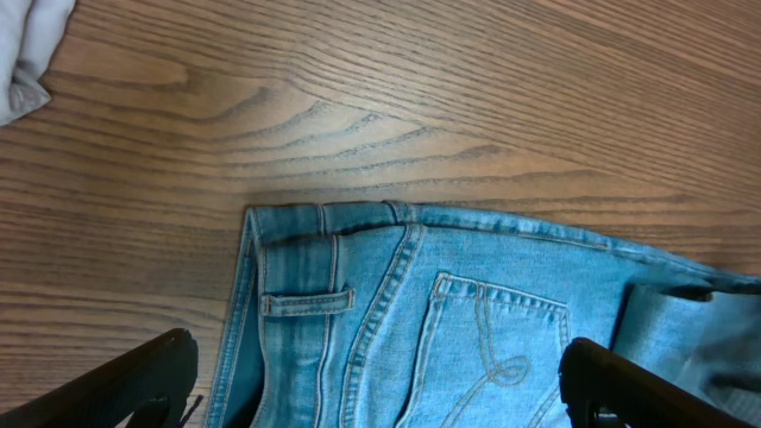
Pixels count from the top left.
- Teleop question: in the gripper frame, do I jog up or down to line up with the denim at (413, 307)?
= down
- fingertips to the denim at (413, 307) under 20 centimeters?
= yes
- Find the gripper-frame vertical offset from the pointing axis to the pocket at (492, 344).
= 12.0 centimeters down
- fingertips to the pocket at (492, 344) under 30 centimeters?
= yes
